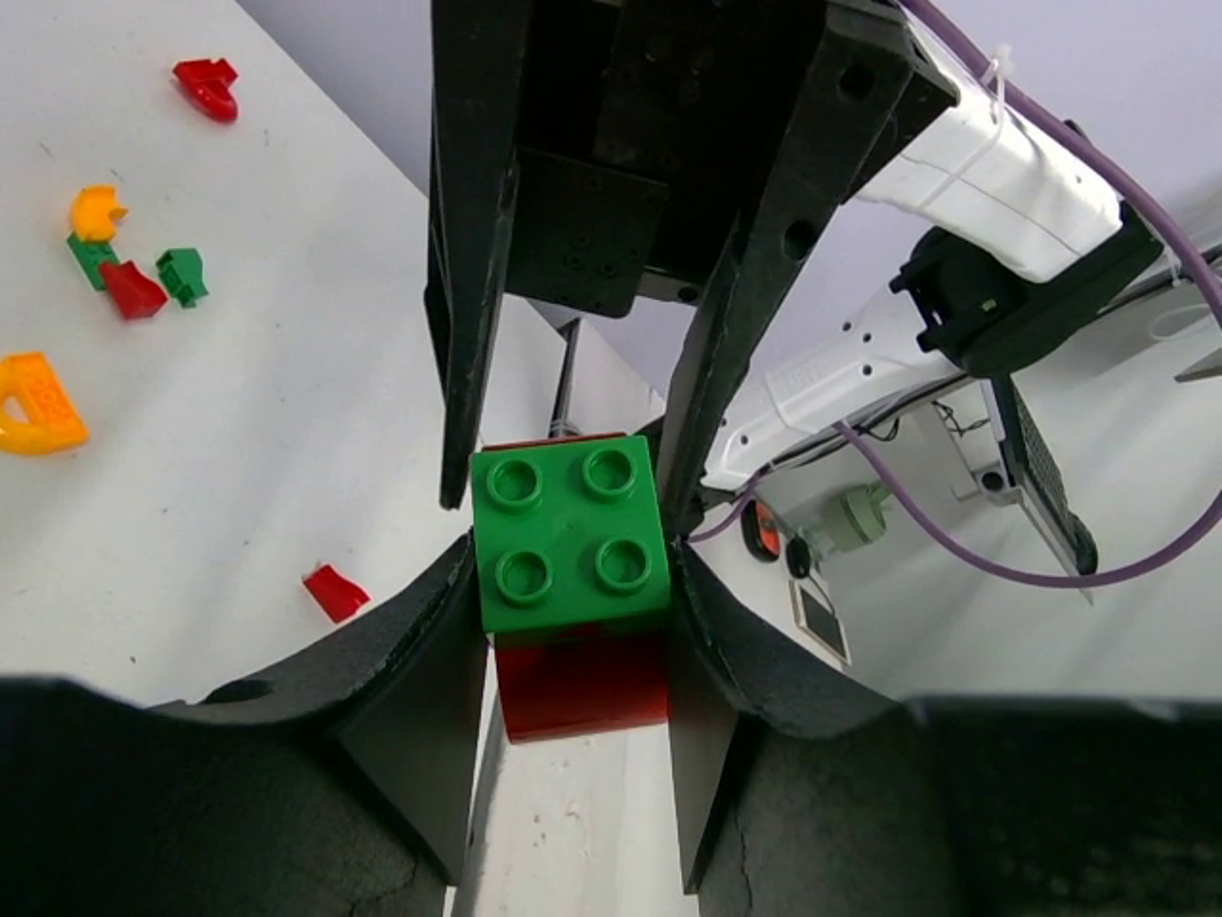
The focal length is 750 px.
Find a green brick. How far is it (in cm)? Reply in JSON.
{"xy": [573, 535], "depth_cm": 12.2}
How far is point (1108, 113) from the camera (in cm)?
63.9
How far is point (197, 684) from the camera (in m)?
0.355
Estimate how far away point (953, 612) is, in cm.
130.8
